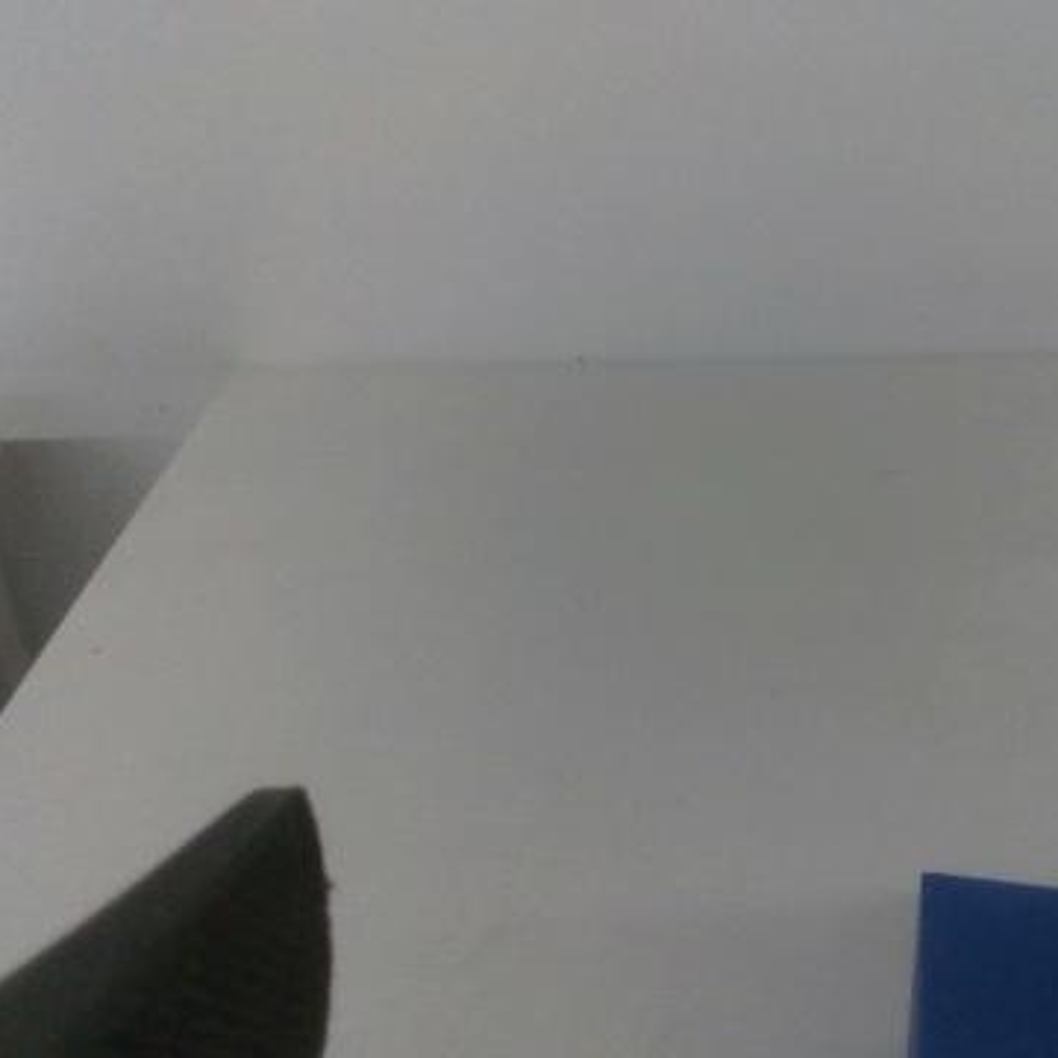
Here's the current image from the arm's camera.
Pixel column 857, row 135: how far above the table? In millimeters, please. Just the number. 106
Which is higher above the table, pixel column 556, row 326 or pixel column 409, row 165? pixel column 409, row 165
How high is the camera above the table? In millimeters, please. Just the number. 241
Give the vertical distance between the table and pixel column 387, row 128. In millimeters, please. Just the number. 113
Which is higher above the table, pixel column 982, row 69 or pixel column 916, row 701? pixel column 982, row 69
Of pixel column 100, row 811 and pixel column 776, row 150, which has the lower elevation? pixel column 100, row 811
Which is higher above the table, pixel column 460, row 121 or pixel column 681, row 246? pixel column 460, row 121
